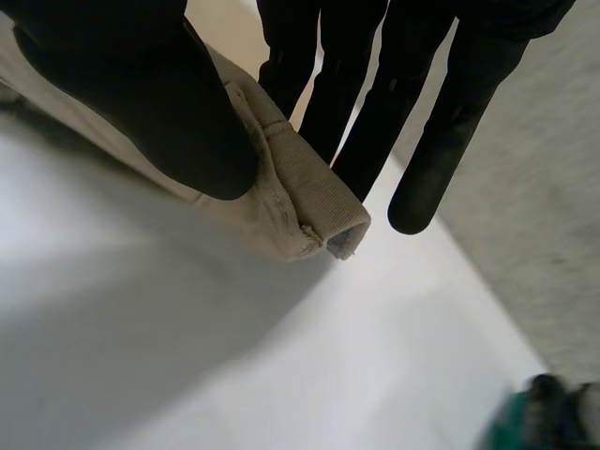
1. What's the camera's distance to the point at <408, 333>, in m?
0.321 metres
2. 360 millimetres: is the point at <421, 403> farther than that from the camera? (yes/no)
no
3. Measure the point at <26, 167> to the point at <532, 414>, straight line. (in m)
0.386 metres
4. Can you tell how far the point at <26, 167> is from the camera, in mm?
169 millimetres
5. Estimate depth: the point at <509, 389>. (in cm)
40.7 centimetres
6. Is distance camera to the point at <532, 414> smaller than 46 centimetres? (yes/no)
yes
